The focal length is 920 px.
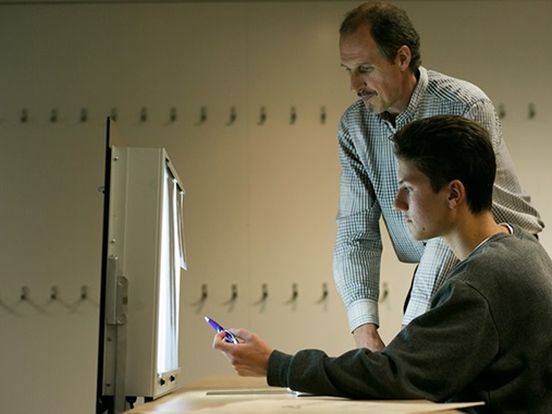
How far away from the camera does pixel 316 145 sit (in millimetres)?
4583

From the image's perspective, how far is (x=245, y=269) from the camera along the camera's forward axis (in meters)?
4.53

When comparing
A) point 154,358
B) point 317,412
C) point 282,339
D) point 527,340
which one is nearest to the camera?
point 317,412

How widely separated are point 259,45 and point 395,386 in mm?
3533

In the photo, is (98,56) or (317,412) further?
(98,56)

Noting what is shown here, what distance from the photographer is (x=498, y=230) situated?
1.57 metres

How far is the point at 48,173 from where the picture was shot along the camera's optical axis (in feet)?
15.2

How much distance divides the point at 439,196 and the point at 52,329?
3.38 metres

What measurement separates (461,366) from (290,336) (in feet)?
10.5

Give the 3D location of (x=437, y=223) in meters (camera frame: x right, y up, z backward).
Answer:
(0.27, -0.03, -1.55)

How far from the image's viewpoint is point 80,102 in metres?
4.69

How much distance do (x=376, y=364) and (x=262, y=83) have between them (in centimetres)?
343

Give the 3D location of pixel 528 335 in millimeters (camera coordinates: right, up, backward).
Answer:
(373, -189, -1353)

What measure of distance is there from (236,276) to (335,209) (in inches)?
23.1

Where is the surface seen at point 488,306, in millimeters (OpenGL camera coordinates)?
(309, -145, -1334)

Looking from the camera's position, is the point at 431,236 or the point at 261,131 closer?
the point at 431,236

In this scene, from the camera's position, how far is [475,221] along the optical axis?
155 cm

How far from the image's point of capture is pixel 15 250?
4.62 metres

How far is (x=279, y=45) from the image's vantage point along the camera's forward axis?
15.3 ft

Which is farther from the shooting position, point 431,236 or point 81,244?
point 81,244

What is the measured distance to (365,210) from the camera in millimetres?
2333

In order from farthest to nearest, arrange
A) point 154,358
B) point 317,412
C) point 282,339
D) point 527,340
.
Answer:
point 282,339 > point 154,358 > point 527,340 > point 317,412

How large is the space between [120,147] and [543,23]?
11.5 ft
